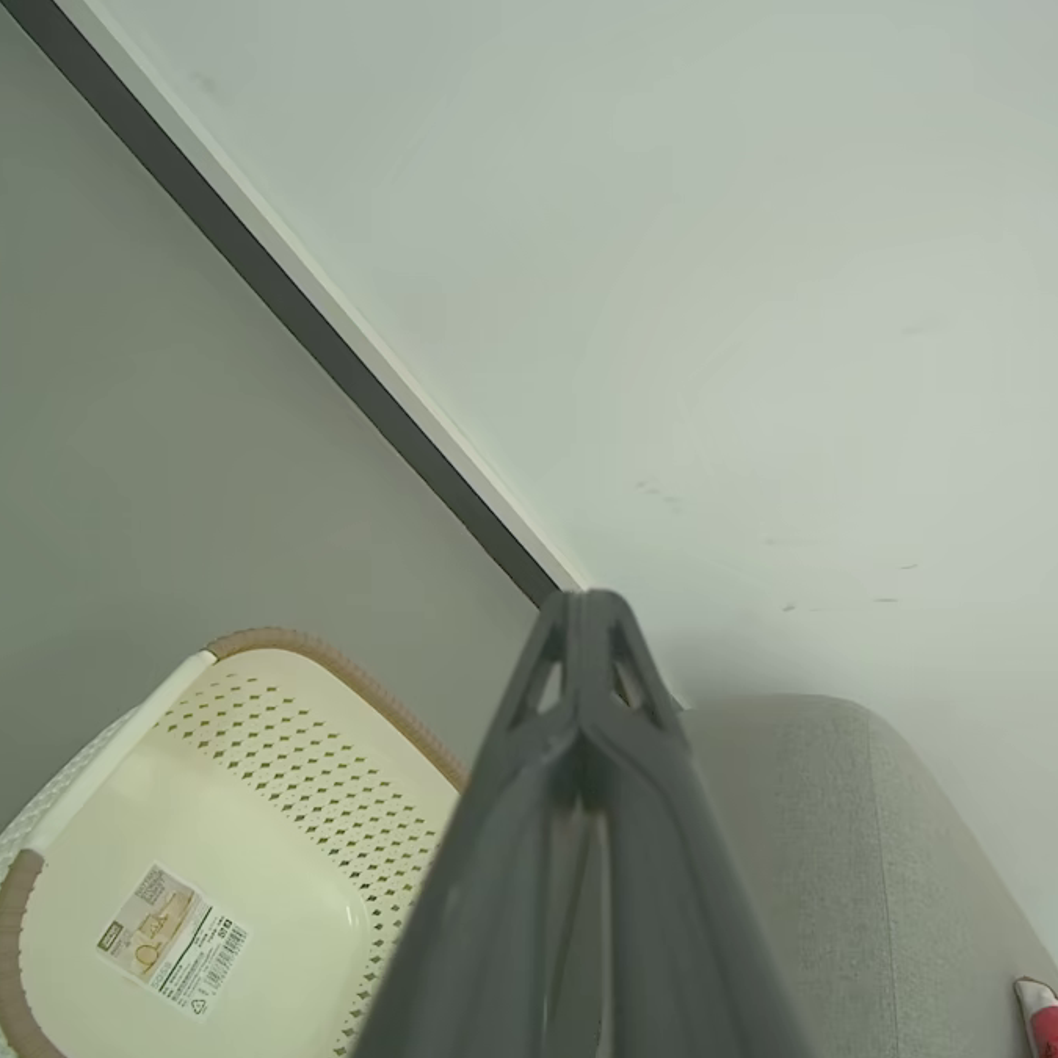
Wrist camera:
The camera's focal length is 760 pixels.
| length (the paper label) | 8.4cm. |
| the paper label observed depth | 46.9cm. |
